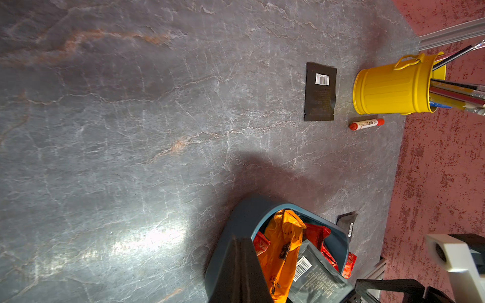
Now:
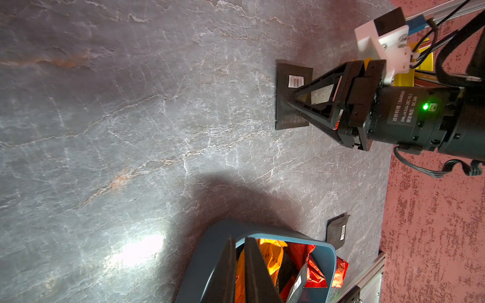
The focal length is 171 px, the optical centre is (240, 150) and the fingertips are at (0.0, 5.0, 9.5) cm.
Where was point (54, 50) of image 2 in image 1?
[146, 28]
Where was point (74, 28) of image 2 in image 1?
[162, 13]
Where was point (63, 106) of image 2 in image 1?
[146, 75]
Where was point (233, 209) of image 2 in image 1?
[261, 189]
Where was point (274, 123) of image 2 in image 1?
[302, 115]
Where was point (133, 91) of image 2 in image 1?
[197, 70]
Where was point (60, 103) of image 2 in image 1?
[144, 72]
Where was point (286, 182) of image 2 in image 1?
[306, 172]
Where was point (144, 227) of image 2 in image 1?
[192, 190]
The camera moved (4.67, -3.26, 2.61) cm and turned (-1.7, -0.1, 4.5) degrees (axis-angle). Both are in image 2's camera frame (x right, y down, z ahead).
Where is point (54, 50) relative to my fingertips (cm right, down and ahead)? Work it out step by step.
Same point in image 1: (146, 28)
Lens distortion: small
With the camera's turn undone = (146, 28) rotated by (1.7, 0.1, -4.5) degrees = (135, 28)
Shift in x = 135 - 54 = 81 px
Pixels from centre = 135 - 240 = -105 px
Depth = (focal length * move right - pixels from centre * move ahead) / shift = (171 * 4.67 - (-105) * 2.61) / 81 = (798.57 - (-274.05)) / 81 = 1072.62 / 81 = 13.2 cm
Right of the camera ~ -14.4 cm
Down from the camera ~ -7.3 cm
From the fingertips = (right, down, depth) - fingertips = (-14.4, -7.3, 13.2) - (0.0, 5.0, 9.5) = (-14.4, -12.3, 3.7) cm
Would the fingertips close on that exact spot? no
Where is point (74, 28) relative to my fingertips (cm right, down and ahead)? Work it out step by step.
Same point in image 1: (162, 13)
Lens distortion: small
With the camera's turn undone = (162, 13) rotated by (1.7, 0.1, -4.5) degrees = (150, 11)
Shift in x = 150 - 74 = 76 px
Pixels from centre = 150 - 240 = -90 px
Depth = (focal length * move right - pixels from centre * move ahead) / shift = (171 * 4.67 - (-90) * 2.61) / 76 = (798.57 - (-234.9)) / 76 = 1033.47 / 76 = 13.6 cm
Right of the camera ~ -13.3 cm
Down from the camera ~ -9.1 cm
From the fingertips = (right, down, depth) - fingertips = (-13.3, -9.1, 13.6) - (0.0, 5.0, 9.5) = (-13.3, -14.1, 4.1) cm
Would the fingertips close on that exact spot? no
